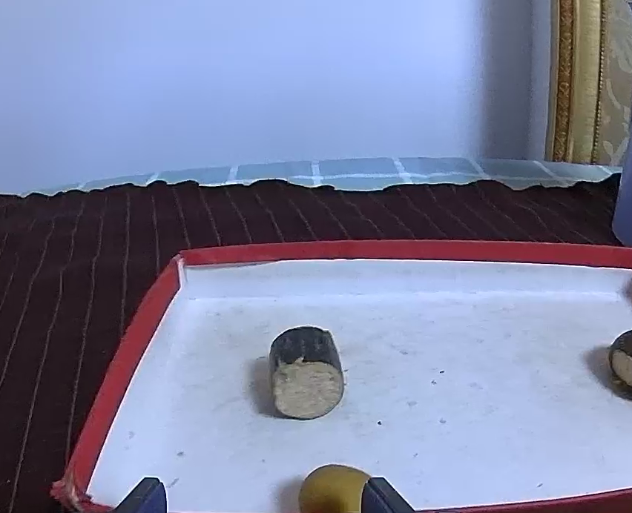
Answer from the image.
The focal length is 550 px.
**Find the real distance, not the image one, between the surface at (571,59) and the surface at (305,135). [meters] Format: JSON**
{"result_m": 0.417}

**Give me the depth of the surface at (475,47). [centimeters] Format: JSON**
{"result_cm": 77.3}

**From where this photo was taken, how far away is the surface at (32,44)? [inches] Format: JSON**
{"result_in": 31.6}

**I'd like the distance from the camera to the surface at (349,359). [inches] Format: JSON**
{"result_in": 11.3}

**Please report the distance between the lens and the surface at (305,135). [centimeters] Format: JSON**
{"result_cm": 86.0}

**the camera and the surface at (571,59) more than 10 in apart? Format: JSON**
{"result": true}

